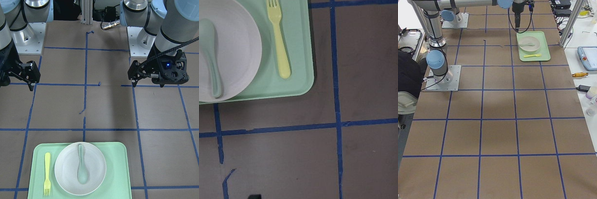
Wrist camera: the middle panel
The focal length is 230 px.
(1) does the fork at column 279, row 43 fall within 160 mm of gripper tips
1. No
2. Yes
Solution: 1. No
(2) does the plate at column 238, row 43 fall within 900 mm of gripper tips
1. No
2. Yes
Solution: 2. Yes
